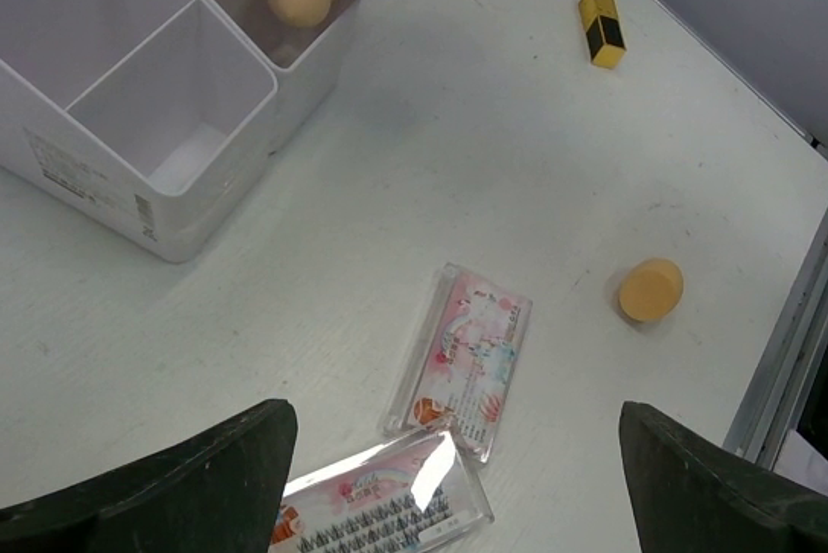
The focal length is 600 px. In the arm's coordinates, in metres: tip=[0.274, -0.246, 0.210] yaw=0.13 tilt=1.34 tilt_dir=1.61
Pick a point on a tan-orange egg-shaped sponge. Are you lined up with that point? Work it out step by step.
Tan-orange egg-shaped sponge: pixel (650, 290)
Where the gripper would land if lowered vertically: (333, 524)
Error right in the image: about 0.197 m
Error up in the image: about 0.167 m
Image right, in the arm's axes = (cos(yaw), sin(yaw)) = (cos(0.13), sin(0.13)) = (0.992, 0.130)
Image up, in the arm's axes = (-sin(yaw), cos(yaw)) = (-0.130, 0.992)
Move = error right * image right + error up * image up = 0.197 * (0.992, 0.130) + 0.167 * (-0.130, 0.992) = (0.174, 0.191) m
Goal = tip + move = (0.274, -0.246) + (0.174, 0.191) = (0.448, -0.055) m
Length of the move = sqrt(0.174^2 + 0.191^2) = 0.258 m
Lined up (within 0.02 m)? 0.258 >= 0.02, so no
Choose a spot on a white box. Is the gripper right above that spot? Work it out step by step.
White box: pixel (143, 107)
Where the gripper would land if lowered vertically: (333, 524)
Error right in the image: about -0.124 m
Error up in the image: about 0.186 m
Image right, in the arm's axes = (cos(yaw), sin(yaw)) = (cos(0.13), sin(0.13)) = (0.992, 0.130)
Image up, in the arm's axes = (-sin(yaw), cos(yaw)) = (-0.130, 0.992)
Move = error right * image right + error up * image up = -0.124 * (0.992, 0.130) + 0.186 * (-0.130, 0.992) = (-0.147, 0.168) m
Goal = tip + move = (0.274, -0.246) + (-0.147, 0.168) = (0.127, -0.078) m
Length of the move = sqrt((-0.147)^2 + 0.168^2) = 0.223 m
Lined up (within 0.02 m)? 0.223 >= 0.02, so no
